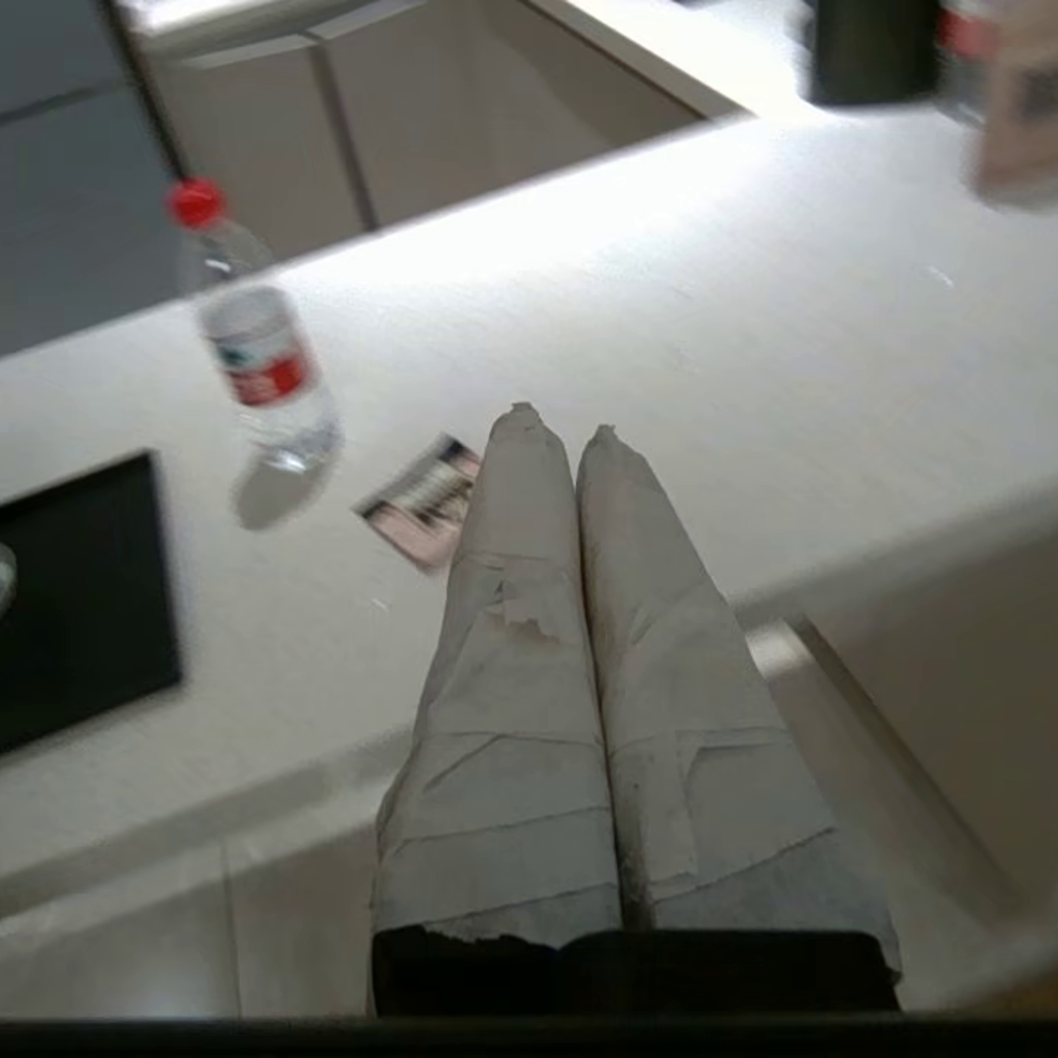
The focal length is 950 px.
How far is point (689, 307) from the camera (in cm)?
74.9
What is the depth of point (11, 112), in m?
1.718
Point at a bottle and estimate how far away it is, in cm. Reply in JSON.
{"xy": [287, 409], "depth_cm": 67.2}
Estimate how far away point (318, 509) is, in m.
0.663
